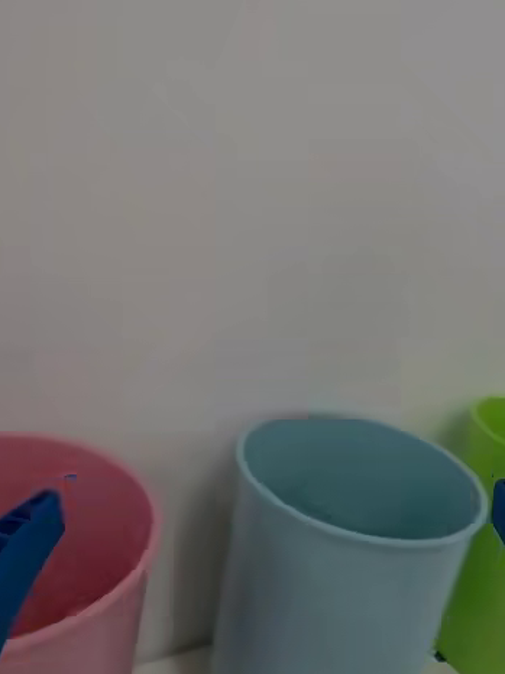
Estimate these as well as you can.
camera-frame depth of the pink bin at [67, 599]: 37cm
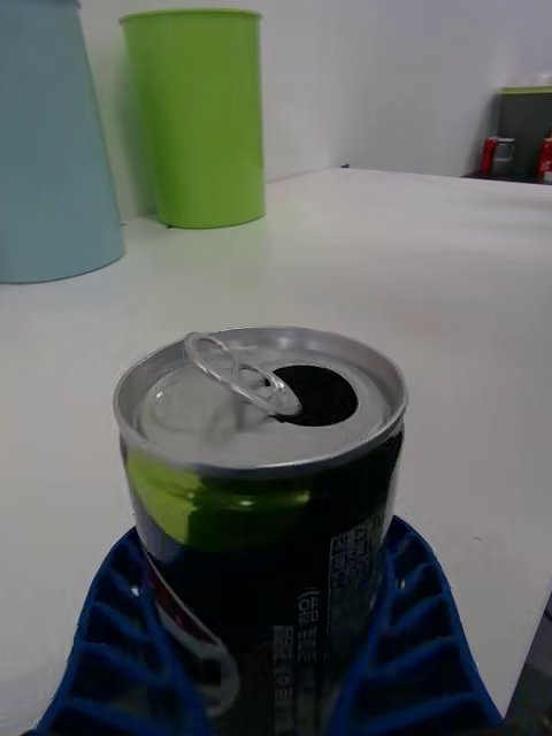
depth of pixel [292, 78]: 77cm
